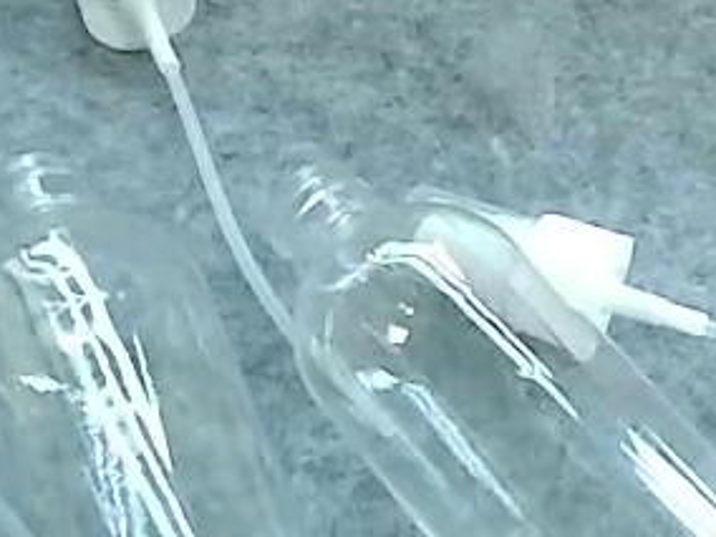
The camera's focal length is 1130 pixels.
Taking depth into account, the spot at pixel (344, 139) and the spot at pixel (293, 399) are 2.4in apart.
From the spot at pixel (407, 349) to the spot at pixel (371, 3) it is 3.6in.
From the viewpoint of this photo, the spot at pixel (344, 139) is 9.3in away.
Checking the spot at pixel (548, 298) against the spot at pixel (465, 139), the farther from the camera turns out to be the spot at pixel (465, 139).
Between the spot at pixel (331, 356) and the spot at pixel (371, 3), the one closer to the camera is the spot at pixel (331, 356).
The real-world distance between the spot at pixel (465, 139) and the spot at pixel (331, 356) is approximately 2.4in.
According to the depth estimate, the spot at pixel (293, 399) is 7.9in from the camera.
